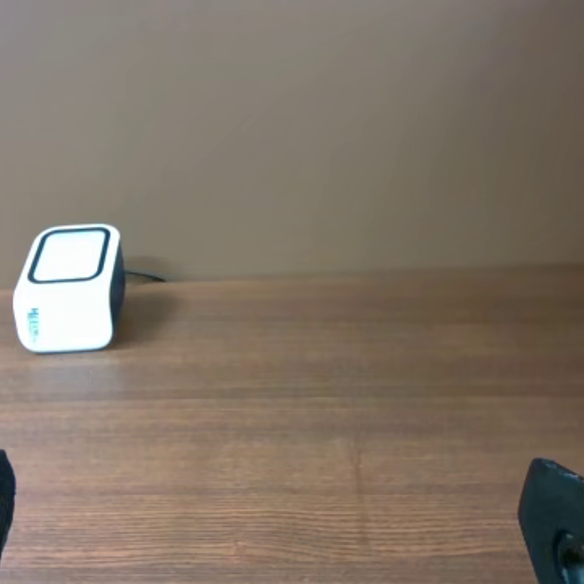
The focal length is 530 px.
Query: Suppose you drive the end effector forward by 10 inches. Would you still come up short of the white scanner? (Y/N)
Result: Y
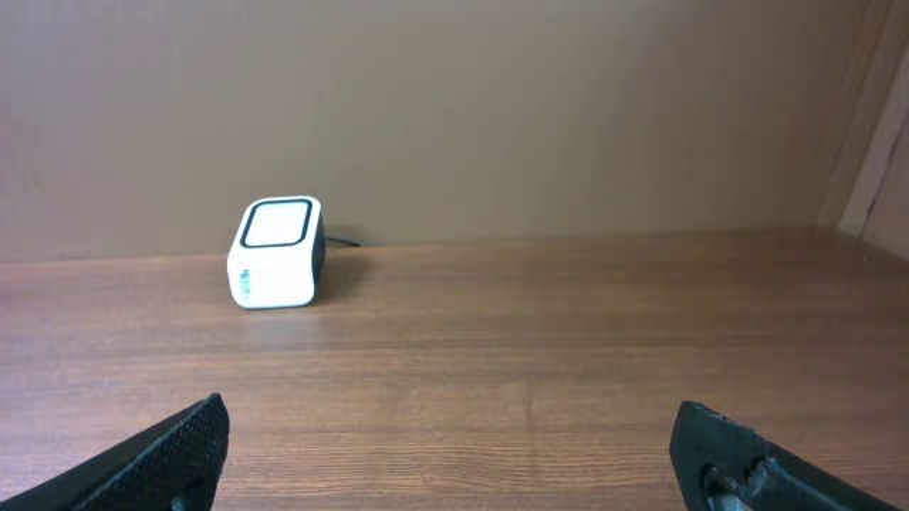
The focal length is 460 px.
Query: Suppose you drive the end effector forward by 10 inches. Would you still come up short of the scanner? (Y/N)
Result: Y
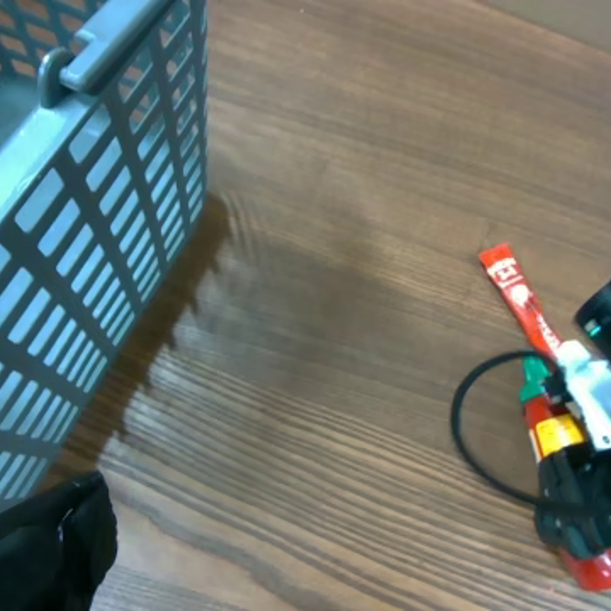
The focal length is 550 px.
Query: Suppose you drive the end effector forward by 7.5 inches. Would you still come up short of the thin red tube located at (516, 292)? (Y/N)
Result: Y
